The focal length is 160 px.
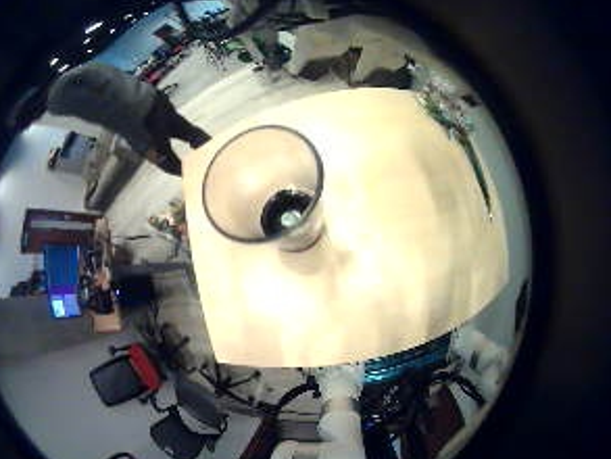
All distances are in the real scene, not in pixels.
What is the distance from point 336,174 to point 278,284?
0.31m

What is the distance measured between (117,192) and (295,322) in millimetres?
3548

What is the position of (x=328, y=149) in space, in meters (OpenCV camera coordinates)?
(0.069, -0.210, 0.409)

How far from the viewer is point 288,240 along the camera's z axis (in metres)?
0.19

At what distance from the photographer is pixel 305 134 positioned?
42.3 cm

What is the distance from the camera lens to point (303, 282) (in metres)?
0.36

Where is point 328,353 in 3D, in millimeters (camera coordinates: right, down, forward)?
(79, 297, 321)

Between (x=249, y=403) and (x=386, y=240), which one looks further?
(x=249, y=403)

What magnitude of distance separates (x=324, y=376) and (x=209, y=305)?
0.40 meters

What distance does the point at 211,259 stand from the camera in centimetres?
38.5

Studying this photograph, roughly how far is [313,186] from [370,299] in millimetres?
276

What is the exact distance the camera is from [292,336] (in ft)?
1.10

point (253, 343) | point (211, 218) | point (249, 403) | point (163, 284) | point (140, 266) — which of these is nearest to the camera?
point (211, 218)

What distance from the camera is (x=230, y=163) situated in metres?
0.17

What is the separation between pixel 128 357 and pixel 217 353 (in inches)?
63.35

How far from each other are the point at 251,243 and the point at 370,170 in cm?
37.5

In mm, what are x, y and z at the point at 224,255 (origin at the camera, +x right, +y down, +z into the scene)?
(-220, 67, 384)

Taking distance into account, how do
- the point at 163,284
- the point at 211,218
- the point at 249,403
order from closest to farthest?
the point at 211,218, the point at 249,403, the point at 163,284

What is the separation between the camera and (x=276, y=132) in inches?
5.91

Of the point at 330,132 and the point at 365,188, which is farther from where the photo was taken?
the point at 330,132

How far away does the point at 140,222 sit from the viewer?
1.28 meters

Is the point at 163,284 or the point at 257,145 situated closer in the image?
the point at 257,145

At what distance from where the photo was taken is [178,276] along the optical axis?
112.1 cm
